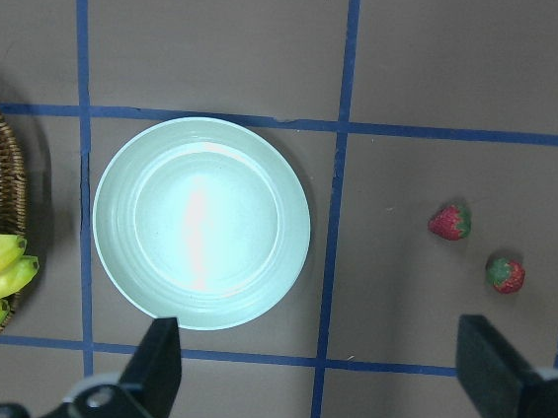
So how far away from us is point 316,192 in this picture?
Approximately 17.2 inches
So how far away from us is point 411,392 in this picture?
Approximately 18.6 inches
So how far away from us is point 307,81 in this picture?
Approximately 16.5 inches
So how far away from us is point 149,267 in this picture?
Approximately 17.5 inches
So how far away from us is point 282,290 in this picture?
Approximately 17.1 inches
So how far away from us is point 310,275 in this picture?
Approximately 17.8 inches
